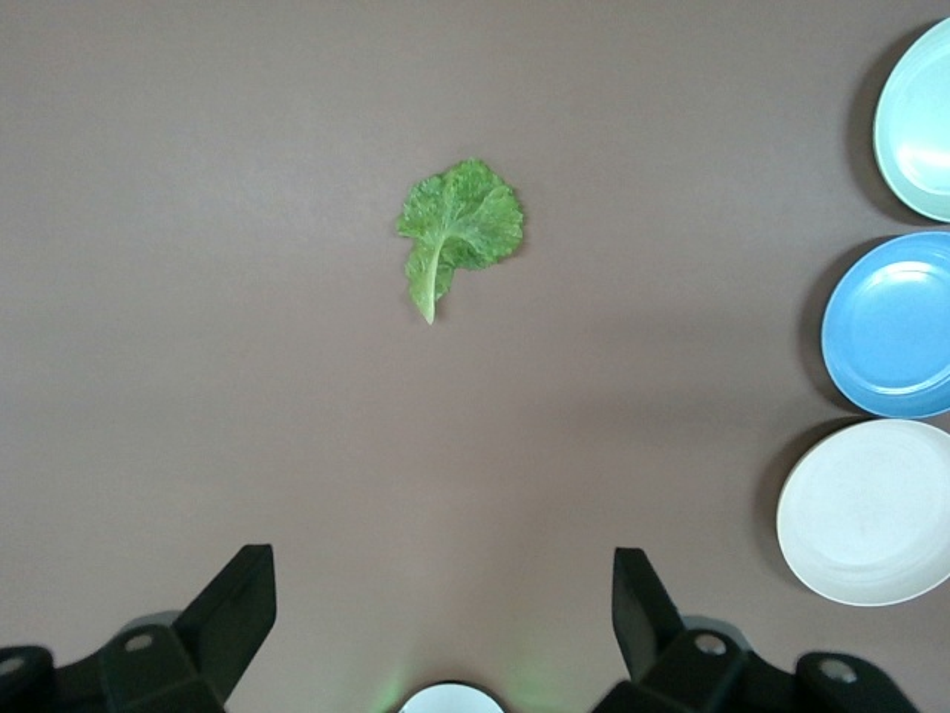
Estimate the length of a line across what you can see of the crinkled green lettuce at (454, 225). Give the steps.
Real size ≈ 13.8 cm
Edges: (405, 269), (504, 183)
Apparent size = √((504 - 405)² + (269 - 183)²) = 131 px
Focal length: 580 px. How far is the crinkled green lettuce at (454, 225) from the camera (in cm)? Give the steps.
Depth = focal length × real size / apparent size = 580 × 13.8 / 131 = 61.1 cm
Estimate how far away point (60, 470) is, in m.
0.691
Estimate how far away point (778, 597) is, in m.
0.693
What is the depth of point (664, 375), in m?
0.644
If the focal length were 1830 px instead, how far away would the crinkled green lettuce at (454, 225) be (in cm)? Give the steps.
Depth = focal length × real size / apparent size = 1830 × 13.8 / 131 = 192.8 cm
